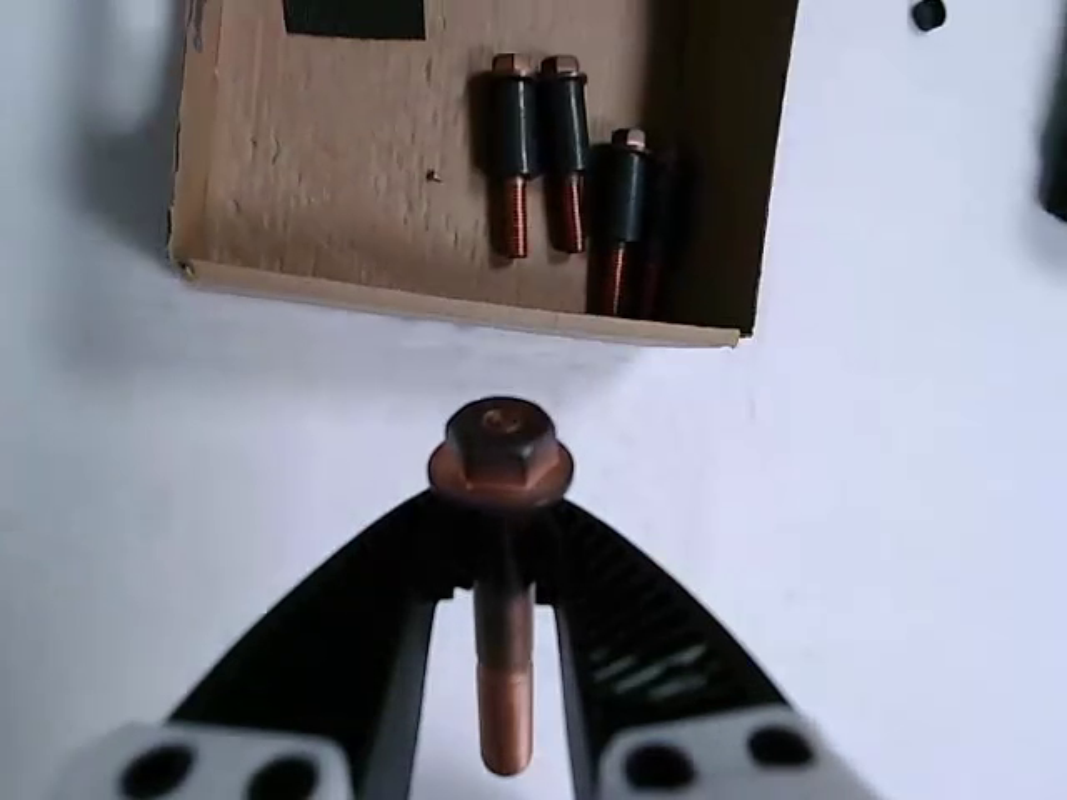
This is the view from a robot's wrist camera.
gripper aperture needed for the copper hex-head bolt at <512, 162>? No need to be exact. 0.02 metres
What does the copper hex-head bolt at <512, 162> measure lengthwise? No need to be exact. 0.08 metres
